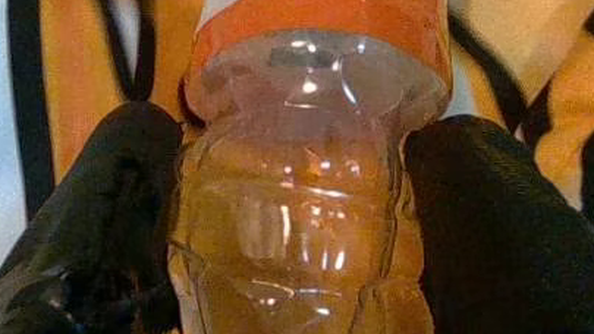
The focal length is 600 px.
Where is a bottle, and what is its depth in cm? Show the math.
Pixel: (321, 60)
Edges: (186, 85), (447, 93)
Span in pixels = √((447 − 186)² + (93 − 85)²) = 261 px
True span ≈ 4.4 cm
Distance = focal length × true span ÷ span in pixels = 600 × 4.4 ÷ 261 = 10.1 cm
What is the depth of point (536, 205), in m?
0.071
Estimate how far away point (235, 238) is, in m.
0.089
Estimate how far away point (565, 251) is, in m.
0.064
